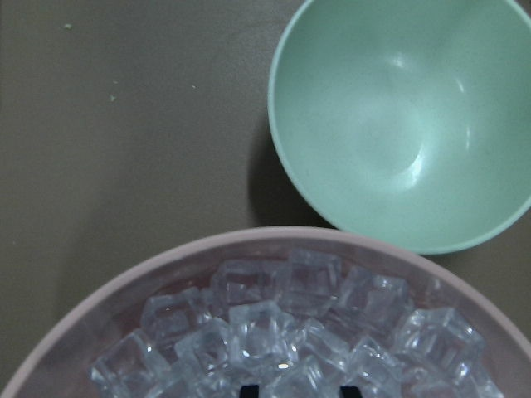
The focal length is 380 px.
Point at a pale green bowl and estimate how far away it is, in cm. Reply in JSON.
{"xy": [399, 99], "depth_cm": 22.4}
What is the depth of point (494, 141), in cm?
19.9
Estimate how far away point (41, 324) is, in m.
0.209
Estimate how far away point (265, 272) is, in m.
0.164
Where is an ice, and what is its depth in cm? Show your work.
Pixel: (174, 315)
Edge pixels: (151, 297), (190, 331)
Size in the image = sqrt((190 - 151)**2 + (331 - 297)**2) = 52 px
Physical size ~ 2.2 cm
Distance = focal length * physical size / size in the image = 380 * 2.2 / 52 = 16.1 cm
